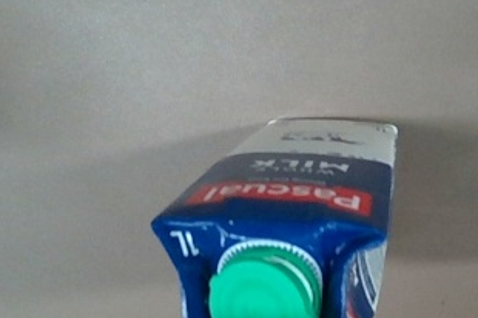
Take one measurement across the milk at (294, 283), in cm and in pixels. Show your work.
Real size ≈ 6.6 cm
Opposite edges: (179, 274), (378, 290)
Size in pixels = √((378 − 179)² + (290 − 274)²) = 200 px
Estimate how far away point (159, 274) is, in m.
0.386
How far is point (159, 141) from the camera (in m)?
0.356
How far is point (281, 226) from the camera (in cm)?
16.8
